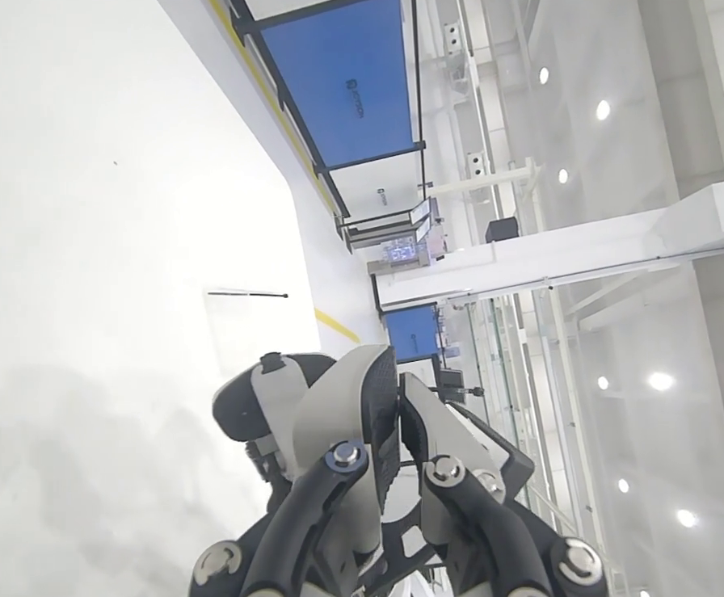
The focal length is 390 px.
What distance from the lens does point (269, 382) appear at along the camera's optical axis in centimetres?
15.2

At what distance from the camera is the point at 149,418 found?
0.859ft

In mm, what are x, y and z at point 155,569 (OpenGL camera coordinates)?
(-137, -177, -221)

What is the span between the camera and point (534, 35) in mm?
4382

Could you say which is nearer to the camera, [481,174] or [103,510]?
[103,510]

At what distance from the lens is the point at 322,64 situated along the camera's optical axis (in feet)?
7.997

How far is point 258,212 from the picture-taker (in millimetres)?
571

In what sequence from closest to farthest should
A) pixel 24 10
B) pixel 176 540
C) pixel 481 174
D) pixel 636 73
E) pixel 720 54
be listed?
pixel 176 540 → pixel 24 10 → pixel 720 54 → pixel 636 73 → pixel 481 174

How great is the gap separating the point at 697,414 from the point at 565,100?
322.6cm

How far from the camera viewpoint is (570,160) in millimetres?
3882

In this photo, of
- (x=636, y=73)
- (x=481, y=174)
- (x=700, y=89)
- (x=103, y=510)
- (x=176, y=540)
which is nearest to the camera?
(x=103, y=510)

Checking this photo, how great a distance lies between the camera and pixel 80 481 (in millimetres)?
199

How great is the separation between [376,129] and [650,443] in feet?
11.646

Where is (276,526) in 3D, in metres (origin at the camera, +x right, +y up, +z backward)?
(-0.018, -0.047, -0.069)

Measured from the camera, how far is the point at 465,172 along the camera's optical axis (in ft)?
14.395

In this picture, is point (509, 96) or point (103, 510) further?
point (509, 96)

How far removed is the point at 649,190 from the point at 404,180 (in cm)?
196.5

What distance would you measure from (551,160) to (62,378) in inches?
188.45

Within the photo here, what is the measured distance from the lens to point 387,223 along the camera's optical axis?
146.92 inches

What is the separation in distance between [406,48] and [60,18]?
2.451 meters

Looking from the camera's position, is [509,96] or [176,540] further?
[509,96]

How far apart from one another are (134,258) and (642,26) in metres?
4.053

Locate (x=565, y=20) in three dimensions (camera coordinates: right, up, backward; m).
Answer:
(1.969, 2.639, -3.902)
